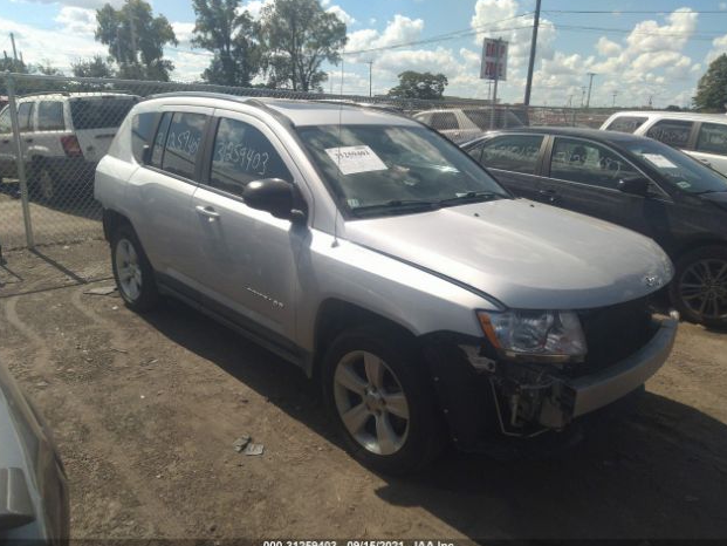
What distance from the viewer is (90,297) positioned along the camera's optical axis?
5624mm

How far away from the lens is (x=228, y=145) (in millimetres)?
3858

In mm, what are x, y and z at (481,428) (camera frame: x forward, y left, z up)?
(2541, -520, -682)

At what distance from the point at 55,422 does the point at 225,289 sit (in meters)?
1.27

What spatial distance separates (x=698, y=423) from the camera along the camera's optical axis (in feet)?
11.9

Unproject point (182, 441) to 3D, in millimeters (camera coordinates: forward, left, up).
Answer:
(3302, 1037, -960)

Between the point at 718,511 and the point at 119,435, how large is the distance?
3204 millimetres

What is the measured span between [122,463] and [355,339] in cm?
144

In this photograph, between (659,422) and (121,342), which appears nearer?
(659,422)

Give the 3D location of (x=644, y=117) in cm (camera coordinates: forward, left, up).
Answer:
(902, -439, 242)

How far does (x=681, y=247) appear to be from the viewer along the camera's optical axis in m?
5.31

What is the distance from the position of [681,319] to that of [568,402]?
11.8ft

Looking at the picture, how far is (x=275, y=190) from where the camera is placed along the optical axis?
308 centimetres

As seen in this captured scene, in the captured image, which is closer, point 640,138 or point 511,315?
point 511,315

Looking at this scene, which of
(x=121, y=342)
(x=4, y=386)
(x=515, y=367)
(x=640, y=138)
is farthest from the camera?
(x=640, y=138)

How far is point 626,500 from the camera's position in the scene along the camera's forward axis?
9.45 feet

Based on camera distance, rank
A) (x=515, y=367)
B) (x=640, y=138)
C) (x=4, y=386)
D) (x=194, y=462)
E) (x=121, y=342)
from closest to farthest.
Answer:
1. (x=4, y=386)
2. (x=515, y=367)
3. (x=194, y=462)
4. (x=121, y=342)
5. (x=640, y=138)

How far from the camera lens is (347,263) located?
292 cm

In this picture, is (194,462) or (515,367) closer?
(515,367)

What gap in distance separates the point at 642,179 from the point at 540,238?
295 cm

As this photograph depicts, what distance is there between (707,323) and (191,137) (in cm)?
469

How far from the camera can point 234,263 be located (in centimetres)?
364

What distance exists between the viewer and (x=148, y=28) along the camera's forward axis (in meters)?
57.5
